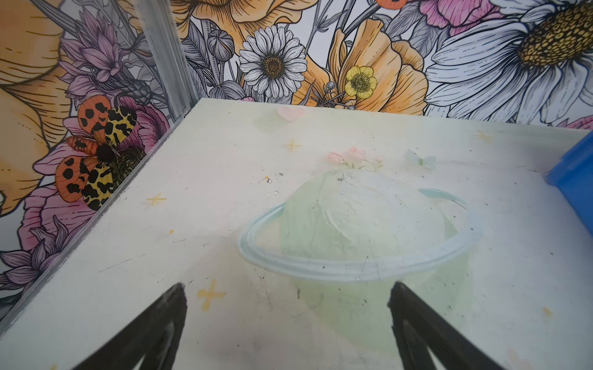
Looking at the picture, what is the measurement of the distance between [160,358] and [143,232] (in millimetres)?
193

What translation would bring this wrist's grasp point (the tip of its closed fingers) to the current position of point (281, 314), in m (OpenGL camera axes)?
(-0.007, -0.059, -0.085)

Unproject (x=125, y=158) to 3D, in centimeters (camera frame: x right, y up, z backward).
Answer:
(-27.3, 3.1, -34.4)

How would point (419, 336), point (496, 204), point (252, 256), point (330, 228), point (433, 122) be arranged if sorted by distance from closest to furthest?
point (419, 336) < point (252, 256) < point (330, 228) < point (496, 204) < point (433, 122)

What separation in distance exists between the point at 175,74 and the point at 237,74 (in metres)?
0.123

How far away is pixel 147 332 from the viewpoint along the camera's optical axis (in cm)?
6.7

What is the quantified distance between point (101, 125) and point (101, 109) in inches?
0.79

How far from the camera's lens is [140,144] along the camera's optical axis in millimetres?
371

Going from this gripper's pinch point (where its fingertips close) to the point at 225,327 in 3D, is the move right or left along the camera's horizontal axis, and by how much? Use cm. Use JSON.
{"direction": "left", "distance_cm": 5.4}

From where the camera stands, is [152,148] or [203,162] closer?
[203,162]

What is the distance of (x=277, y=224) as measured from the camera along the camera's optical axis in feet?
0.785

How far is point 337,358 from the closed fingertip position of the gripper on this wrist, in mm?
110

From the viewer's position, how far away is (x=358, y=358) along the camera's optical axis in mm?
160

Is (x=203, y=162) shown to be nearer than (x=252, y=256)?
No

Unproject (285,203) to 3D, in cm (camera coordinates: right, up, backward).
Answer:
(-0.6, -2.8, -26.0)

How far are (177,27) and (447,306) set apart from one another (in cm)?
55.1

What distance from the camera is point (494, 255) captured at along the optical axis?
0.216 m

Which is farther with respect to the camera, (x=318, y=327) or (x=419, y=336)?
(x=318, y=327)

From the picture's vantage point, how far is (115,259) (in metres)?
0.212

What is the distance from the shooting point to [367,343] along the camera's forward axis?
0.167 meters

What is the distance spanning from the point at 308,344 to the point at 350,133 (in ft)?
0.961

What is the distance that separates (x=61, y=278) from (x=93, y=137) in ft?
0.583

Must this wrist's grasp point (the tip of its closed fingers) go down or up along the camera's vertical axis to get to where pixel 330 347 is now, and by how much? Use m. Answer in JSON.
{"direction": "down", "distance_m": 0.074}

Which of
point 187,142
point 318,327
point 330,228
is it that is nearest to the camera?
point 318,327

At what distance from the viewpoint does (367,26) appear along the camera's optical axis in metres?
0.342

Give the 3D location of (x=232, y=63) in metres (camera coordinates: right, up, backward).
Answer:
(-0.116, 0.217, -0.417)

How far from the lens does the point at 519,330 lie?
0.570 feet
